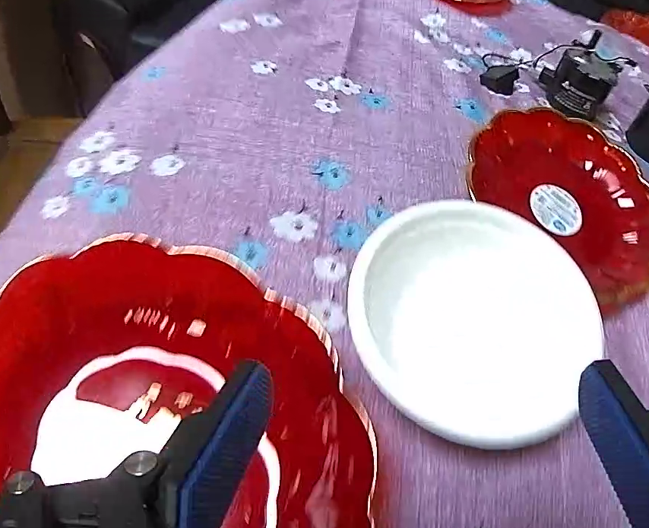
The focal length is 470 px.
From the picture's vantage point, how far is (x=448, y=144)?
33.8cm

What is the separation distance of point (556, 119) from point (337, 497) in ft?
1.018

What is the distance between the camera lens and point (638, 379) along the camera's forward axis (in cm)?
24.2

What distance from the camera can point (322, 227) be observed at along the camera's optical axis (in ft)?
0.936

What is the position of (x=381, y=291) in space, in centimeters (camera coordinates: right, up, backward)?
(2.7, -1.3, -22.3)

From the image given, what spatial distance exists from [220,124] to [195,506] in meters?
0.284

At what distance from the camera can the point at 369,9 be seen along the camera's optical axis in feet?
1.473

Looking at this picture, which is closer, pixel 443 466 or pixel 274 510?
pixel 274 510

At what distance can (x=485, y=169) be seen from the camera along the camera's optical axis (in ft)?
0.985

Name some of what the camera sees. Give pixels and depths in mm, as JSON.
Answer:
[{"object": "white bowl", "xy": [473, 319], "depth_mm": 240}, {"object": "purple flowered tablecloth", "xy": [292, 90], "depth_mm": 349}, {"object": "big red plate", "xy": [147, 410], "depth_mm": 212}, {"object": "smaller red plate", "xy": [569, 198], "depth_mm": 314}]

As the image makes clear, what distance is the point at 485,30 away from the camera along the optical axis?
44.3cm

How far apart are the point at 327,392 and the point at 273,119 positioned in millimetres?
212

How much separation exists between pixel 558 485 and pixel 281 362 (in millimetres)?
158

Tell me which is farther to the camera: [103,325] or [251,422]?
[103,325]

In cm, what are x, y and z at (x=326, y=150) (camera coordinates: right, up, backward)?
(0.0, 7.8, -31.8)

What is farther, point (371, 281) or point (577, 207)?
point (577, 207)

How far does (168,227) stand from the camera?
0.880ft

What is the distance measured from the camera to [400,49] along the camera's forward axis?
0.410 m
